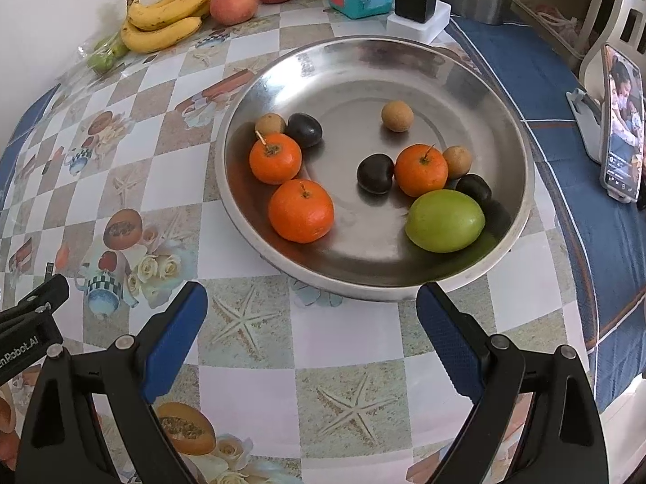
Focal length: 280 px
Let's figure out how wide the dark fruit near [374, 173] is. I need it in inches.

The dark fruit near [374, 173] is roughly 1 inch across.

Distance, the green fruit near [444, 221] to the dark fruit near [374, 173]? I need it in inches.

Going straight from the green fruit near [444, 221] to the dark fruit near [374, 173] covers 2 inches.

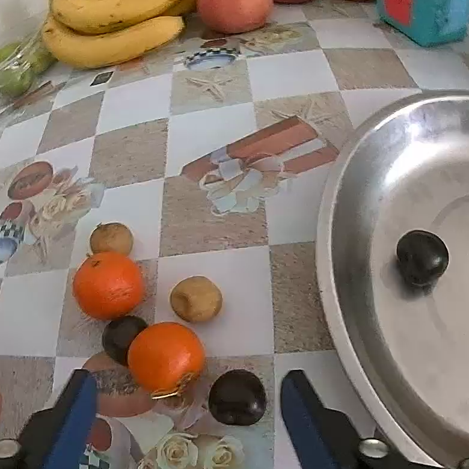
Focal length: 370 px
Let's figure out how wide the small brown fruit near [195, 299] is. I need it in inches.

The small brown fruit near [195, 299] is roughly 1 inch across.

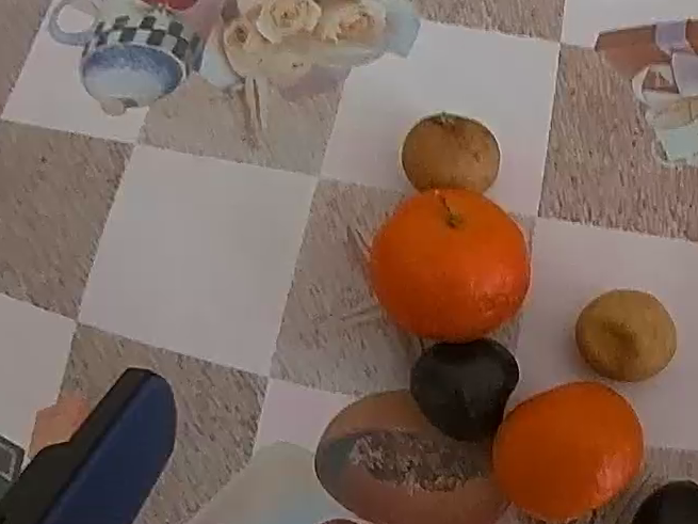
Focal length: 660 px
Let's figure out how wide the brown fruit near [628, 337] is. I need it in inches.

The brown fruit near [628, 337] is roughly 1 inch across.

